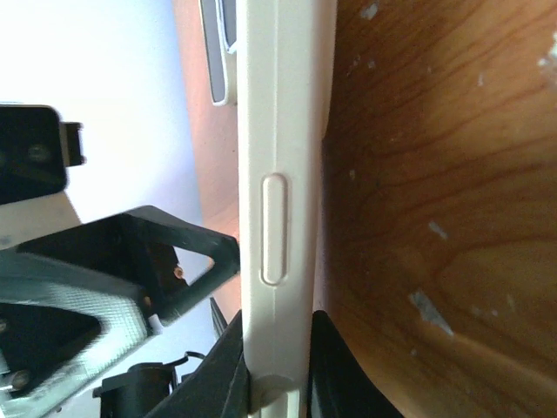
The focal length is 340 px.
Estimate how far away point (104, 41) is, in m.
0.68
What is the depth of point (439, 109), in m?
0.06
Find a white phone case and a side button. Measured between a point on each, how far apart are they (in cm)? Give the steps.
White phone case: at (278, 131), depth ≈ 5.4 cm
Side button: at (272, 228), depth ≈ 5.8 cm
Difference in the image plane ≈ 1.6 cm
Depth difference = 5.8 - 5.4 = 0.4 cm
Distance = √(difference in the image plane² + depth difference²) = √(1.6² + 0.4²) = 1.6 cm
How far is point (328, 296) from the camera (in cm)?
12.6
